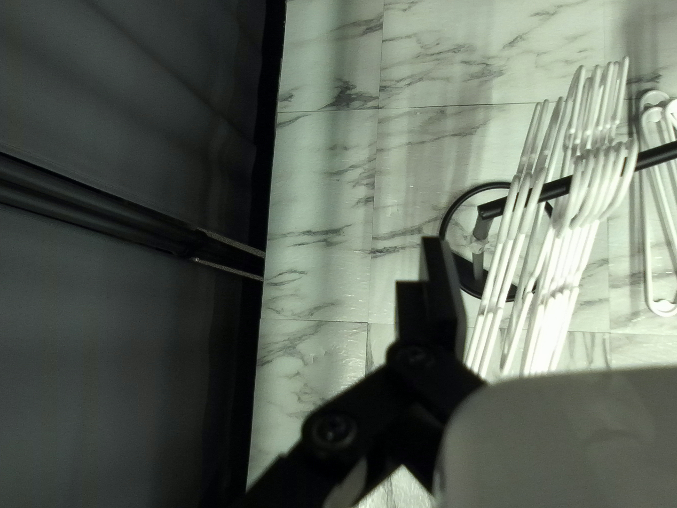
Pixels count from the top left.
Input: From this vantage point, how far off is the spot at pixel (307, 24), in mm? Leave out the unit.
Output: 810
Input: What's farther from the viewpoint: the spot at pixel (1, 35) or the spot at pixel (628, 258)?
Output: spot at pixel (628, 258)
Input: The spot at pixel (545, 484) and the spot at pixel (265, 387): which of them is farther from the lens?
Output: spot at pixel (265, 387)
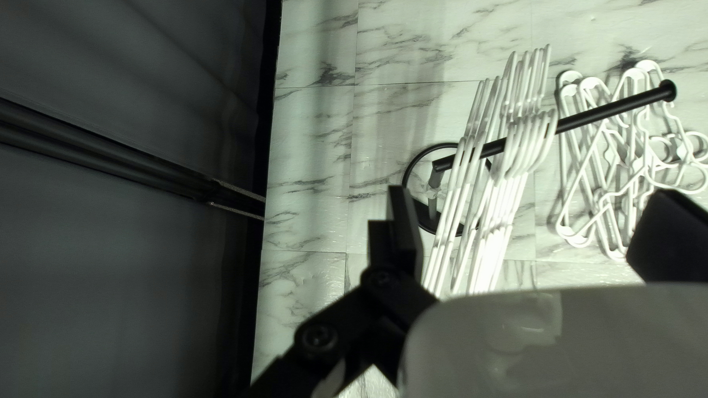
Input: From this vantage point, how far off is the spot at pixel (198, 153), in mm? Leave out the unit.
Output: 726
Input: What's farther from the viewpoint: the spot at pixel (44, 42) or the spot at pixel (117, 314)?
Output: spot at pixel (117, 314)
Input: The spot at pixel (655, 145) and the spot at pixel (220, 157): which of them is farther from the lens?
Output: spot at pixel (220, 157)
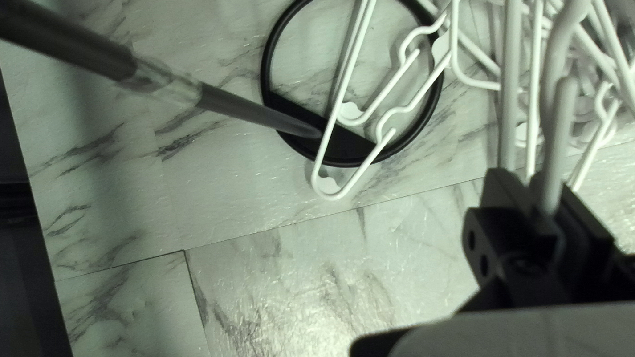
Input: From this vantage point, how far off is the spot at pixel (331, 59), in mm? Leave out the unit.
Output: 438
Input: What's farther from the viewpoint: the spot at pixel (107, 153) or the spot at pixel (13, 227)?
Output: spot at pixel (13, 227)
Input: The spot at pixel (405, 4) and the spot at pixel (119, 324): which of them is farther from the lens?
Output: spot at pixel (119, 324)
